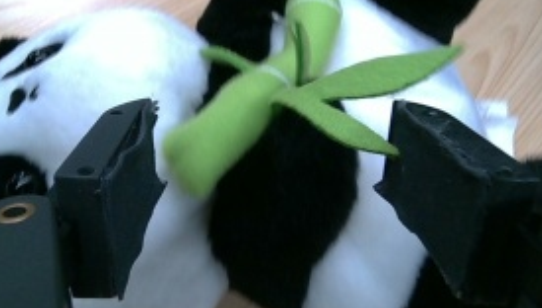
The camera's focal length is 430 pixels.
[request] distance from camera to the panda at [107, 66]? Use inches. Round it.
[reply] 5
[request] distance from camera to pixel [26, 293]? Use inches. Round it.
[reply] 2
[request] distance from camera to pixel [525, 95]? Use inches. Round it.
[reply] 11
